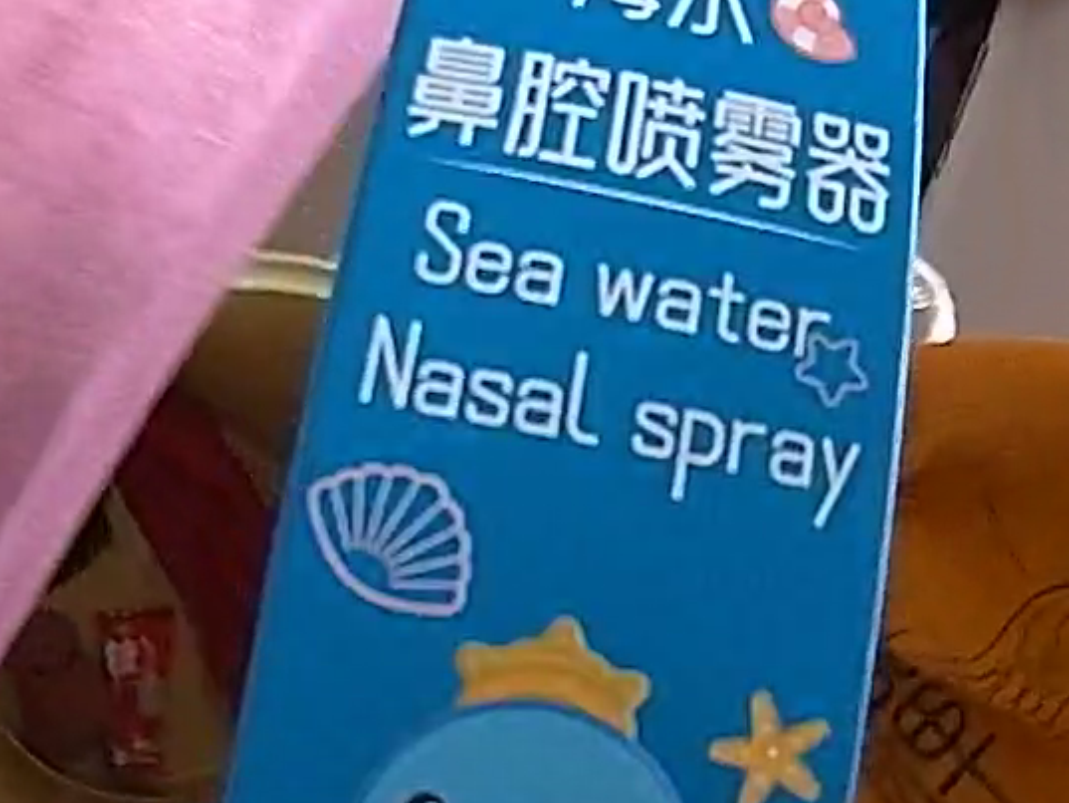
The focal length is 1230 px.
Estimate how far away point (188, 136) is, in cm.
23.0
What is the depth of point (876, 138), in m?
0.097
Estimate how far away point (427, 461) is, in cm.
9.0
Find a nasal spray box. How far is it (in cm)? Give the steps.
Pixel: (574, 594)
Endpoints: (255, 661), (855, 785)
Apparent size = sqrt((855 - 255)^2 + (785 - 661)^2) = 613 px
Actual size ≈ 4.6 cm
Depth = focal length * actual size / apparent size = 1230 * 4.6 / 613 = 9.2 cm
